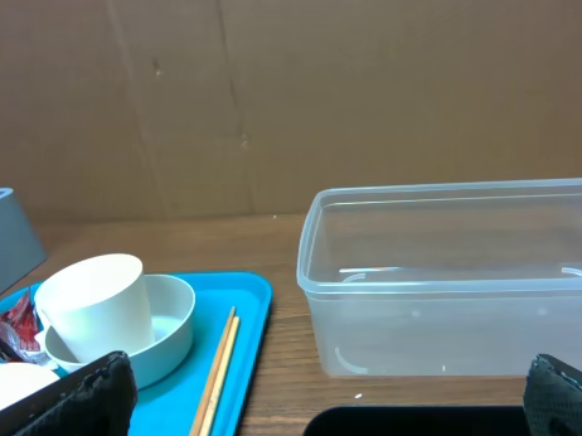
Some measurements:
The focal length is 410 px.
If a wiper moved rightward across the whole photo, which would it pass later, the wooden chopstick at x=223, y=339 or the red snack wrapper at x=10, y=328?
the wooden chopstick

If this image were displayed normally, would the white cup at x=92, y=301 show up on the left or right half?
left

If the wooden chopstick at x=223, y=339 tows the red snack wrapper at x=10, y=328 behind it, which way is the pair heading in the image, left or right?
right

